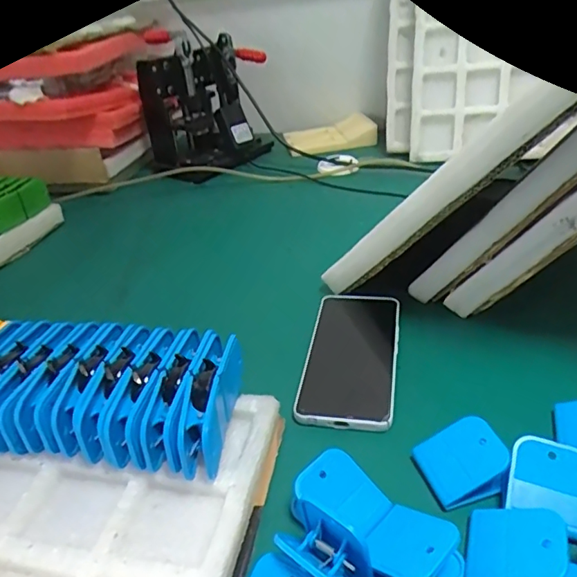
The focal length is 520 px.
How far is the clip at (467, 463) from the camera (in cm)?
35.2
